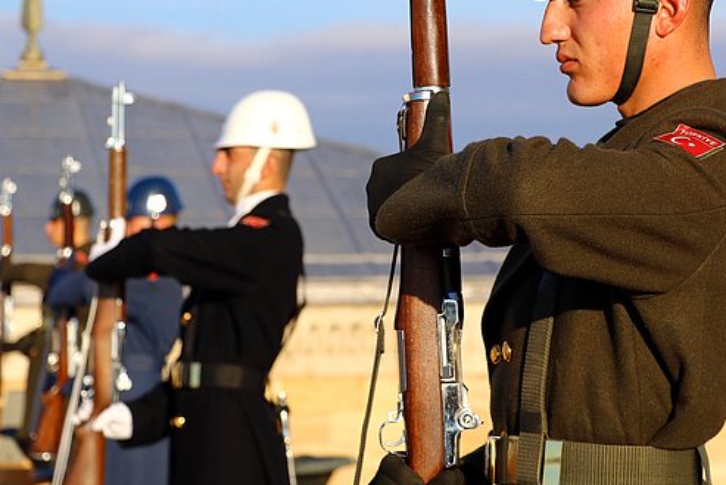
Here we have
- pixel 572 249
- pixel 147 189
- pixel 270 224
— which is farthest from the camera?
pixel 147 189

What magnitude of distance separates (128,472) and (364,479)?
4784mm

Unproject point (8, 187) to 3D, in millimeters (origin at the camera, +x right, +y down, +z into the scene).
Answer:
(-2463, -378, 23692)

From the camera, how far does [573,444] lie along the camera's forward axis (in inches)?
229

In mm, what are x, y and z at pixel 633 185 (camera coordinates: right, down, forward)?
(422, -89, 5315)

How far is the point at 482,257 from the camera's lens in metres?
29.0

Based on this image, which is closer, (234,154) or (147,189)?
(234,154)

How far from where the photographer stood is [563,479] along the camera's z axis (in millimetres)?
5834

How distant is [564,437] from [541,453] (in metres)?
0.05

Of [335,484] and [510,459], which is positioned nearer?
[510,459]

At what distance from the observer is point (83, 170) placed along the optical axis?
2896cm

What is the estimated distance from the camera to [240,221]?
12.5m

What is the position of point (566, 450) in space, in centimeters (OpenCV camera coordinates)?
(35, 35, 583)

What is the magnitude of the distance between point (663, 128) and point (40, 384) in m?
15.2

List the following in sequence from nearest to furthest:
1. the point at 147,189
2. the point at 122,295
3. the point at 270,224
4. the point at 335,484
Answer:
1. the point at 270,224
2. the point at 122,295
3. the point at 147,189
4. the point at 335,484

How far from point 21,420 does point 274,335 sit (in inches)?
381

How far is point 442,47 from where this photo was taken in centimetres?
641

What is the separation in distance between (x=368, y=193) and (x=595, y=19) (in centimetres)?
51

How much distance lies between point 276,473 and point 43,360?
7.86 metres

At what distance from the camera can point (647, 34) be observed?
590cm

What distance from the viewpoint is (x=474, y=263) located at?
28.6m

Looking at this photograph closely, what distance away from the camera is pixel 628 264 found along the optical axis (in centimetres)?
538

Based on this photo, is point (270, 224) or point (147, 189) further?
point (147, 189)
